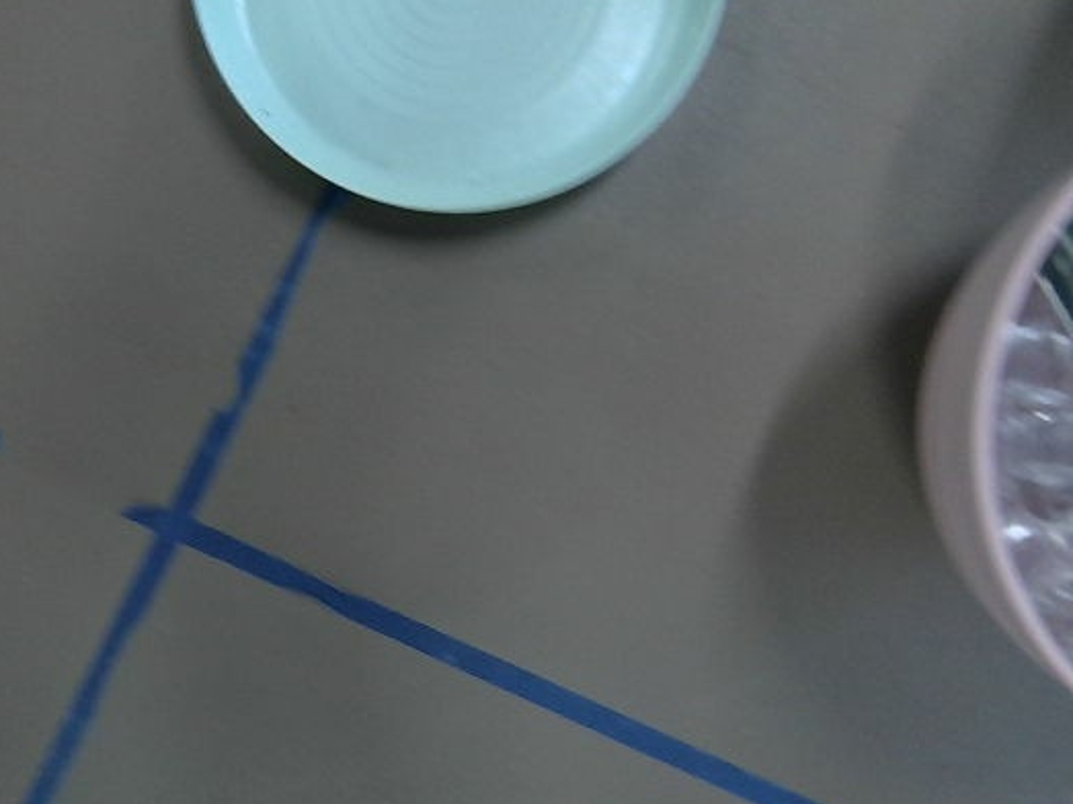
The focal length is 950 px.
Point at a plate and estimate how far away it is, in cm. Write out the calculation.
Location: (442, 60)
Opposite edges: (214, 61), (702, 61)
Apparent size = 702 - 214 = 488 px
Actual size ≈ 17.1 cm
Depth = focal length · actual size / apparent size = 950 · 17.1 / 488 = 33.3 cm
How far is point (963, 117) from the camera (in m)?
0.344
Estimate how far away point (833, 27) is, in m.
0.344
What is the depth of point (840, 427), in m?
0.346
